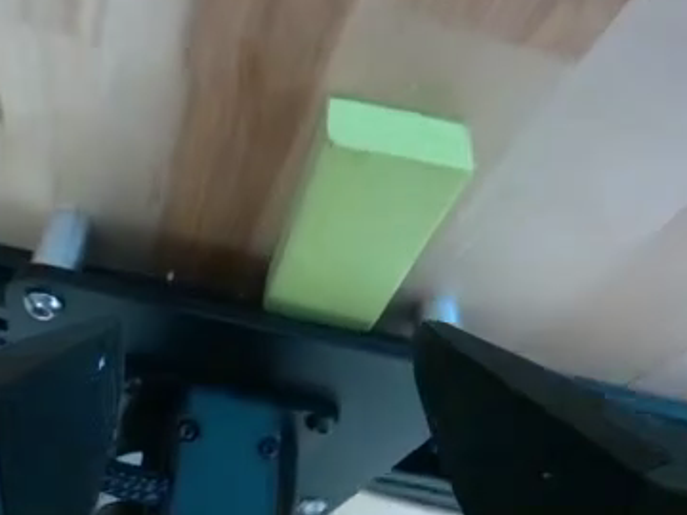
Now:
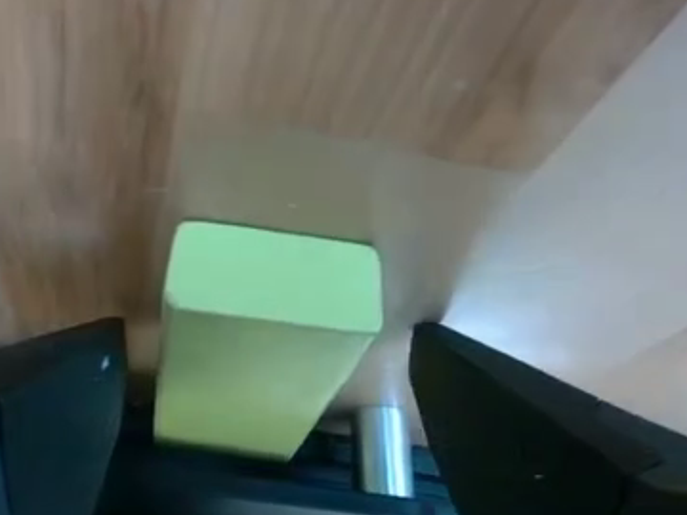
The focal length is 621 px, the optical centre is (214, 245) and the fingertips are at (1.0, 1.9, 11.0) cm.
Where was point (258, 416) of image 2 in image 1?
[353, 279]
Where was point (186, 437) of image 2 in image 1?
[295, 299]
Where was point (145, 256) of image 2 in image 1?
[294, 130]
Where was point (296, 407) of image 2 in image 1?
[385, 269]
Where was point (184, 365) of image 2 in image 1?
[313, 216]
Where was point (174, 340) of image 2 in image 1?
[315, 185]
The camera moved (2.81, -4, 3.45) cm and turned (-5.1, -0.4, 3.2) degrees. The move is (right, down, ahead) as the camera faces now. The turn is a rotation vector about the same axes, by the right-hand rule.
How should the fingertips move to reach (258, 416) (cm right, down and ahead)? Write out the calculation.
Same point in image 1: (353, 279)
Lens distortion: small
Without the rotation = (353, 279) rotated by (5.1, 0.4, -3.2) degrees = (358, 216)
Shift in y = 216 - 416 = -200 px
Pixels from centre = 216 - 245 = -29 px
Depth = (focal length * move down - pixels from centre * move ahead) / shift = (621 * (-4) - (-29) * 3.45) / (-200) = (-2484 - (-100.05)) / (-200) = -2383.95 / (-200) = 11.9 cm
Right of the camera = (x - centre x) * depth / focal length = (258 - 214) * 11.9 / 621 = 0.8 cm
Down from the camera = (y - centre y) * depth / focal length = (416 - 245) * 11.9 / 621 = 3.3 cm
Offset = (right, down, depth) - fingertips = (0.8, 3.3, 11.9) - (1.0, 1.9, 11.0) = (-0.2, 1.4, 0.9) cm
Between the fingers? maybe
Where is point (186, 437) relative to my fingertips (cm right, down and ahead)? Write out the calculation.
Same point in image 1: (295, 299)
Lens distortion: small
Without the rotation = (295, 299) rotated by (5.1, 0.4, -3.2) degrees = (300, 239)
Shift in y = 239 - 437 = -198 px
Pixels from centre = 239 - 245 = -6 px
Depth = (focal length * move down - pixels from centre * move ahead) / shift = (621 * (-4) - (-6) * 3.45) / (-198) = (-2484 - (-20.7)) / (-198) = -2463.3 / (-198) = 12.4 cm
Right of the camera = (x - centre x) * depth / focal length = (186 - 214) * 12.4 / 621 = -0.6 cm
Down from the camera = (y - centre y) * depth / focal length = (437 - 245) * 12.4 / 621 = 3.8 cm
Offset = (right, down, depth) - fingertips = (-0.6, 3.8, 12.4) - (1.0, 1.9, 11.0) = (-1.6, 1.9, 1.4) cm
Between the fingers? no
